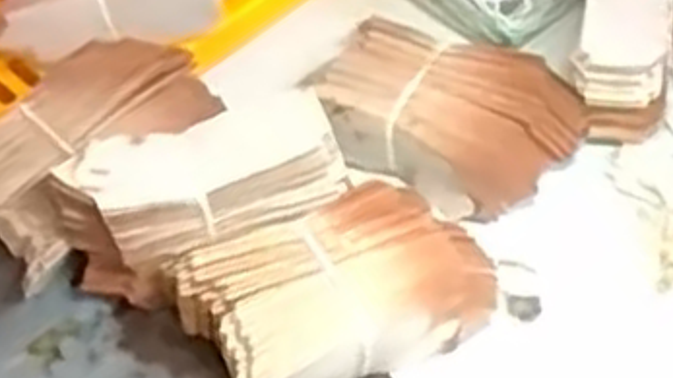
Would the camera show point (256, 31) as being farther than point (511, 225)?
Yes

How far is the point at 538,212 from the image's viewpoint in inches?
22.28

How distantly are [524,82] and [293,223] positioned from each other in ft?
0.413

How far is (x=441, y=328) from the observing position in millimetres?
514

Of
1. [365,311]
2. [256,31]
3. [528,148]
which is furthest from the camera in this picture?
[256,31]

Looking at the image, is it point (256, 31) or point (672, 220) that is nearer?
point (672, 220)

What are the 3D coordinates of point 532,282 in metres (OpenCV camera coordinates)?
(0.085, 0.040, 0.543)

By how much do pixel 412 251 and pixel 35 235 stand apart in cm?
15.5

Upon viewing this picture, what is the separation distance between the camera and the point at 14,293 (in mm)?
569

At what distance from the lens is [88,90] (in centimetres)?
55.2

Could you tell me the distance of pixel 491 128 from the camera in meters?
0.554

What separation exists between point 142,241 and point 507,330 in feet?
0.513

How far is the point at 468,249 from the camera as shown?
51.9 centimetres

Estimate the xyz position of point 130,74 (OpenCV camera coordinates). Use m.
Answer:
(-0.089, -0.050, 0.555)

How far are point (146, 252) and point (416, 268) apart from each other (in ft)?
0.365

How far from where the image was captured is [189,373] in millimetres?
535

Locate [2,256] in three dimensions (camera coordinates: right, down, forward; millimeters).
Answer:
(-146, 29, 574)

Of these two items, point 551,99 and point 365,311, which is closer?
point 365,311

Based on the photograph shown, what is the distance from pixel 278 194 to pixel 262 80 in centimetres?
16.6

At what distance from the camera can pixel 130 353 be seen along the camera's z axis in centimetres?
54.2

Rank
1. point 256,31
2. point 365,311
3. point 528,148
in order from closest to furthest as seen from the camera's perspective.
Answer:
point 365,311, point 528,148, point 256,31

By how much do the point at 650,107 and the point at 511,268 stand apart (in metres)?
0.098

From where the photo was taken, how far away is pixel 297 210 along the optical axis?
1.755ft
